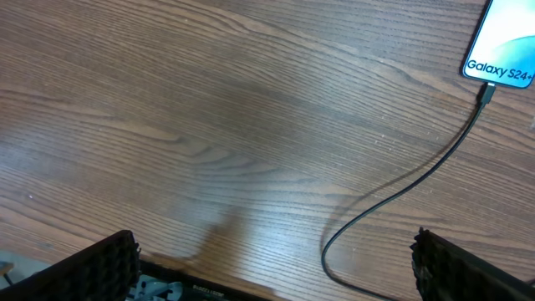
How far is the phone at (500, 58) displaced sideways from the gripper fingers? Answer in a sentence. Measured left/right from the fingertips, the phone at (500, 58) sits 0.255 m right.
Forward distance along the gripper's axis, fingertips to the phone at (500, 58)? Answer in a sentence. The forward distance from the fingertips along the gripper's pointing direction to the phone at (500, 58) is 0.240 m.
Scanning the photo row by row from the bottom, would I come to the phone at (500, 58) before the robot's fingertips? No.
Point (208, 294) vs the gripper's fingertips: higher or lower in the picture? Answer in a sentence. In the picture, point (208, 294) appears lower than the gripper's fingertips.
